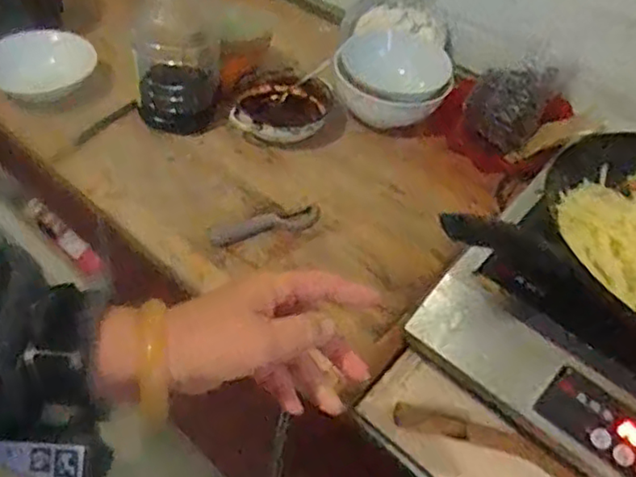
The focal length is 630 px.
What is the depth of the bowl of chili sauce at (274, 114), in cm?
93.4
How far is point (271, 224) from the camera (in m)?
0.81
